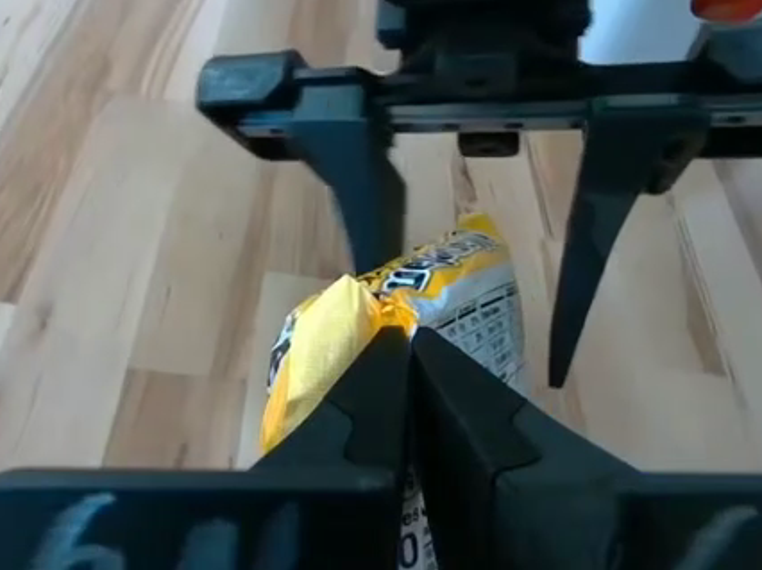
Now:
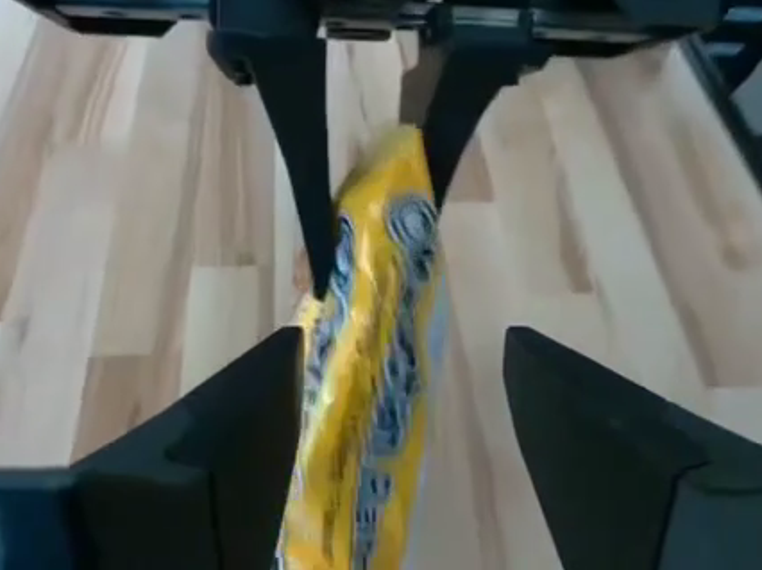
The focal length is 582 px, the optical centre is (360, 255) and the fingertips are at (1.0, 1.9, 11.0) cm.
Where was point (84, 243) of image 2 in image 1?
[134, 222]
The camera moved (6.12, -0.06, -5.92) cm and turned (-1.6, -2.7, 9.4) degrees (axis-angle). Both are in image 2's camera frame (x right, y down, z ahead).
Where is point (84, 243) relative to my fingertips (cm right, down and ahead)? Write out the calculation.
Match in image 1: (134, 222)
Lens distortion: small
Without the rotation = (134, 222) rotated by (1.6, 2.7, -9.4) degrees = (161, 241)
Parallax in x = 161 − 84 = 77 px
Pixels from centre = 161 − 360 = -199 px
Depth = (focal length × move right − pixels from centre × move ahead) / parallax = (582 × 6.12 − (-199) × (-5.92)) / 77 = (3561.84 − 1178.08) / 77 = 2383.76 / 77 = 31.0 cm
Right of the camera = (x − centre x) × depth / focal length = (84 − 360) × 31.0 / 582 = -14.7 cm
Down from the camera = (y − centre y) × depth / focal length = (243 − 255) × 31.0 / 582 = -0.6 cm
Offset = (right, down, depth) − fingertips = (-14.7, -0.6, 31.0) − (1.0, 1.9, 11.0) = (-15.7, -2.5, 20.0) cm
Between the fingers? no
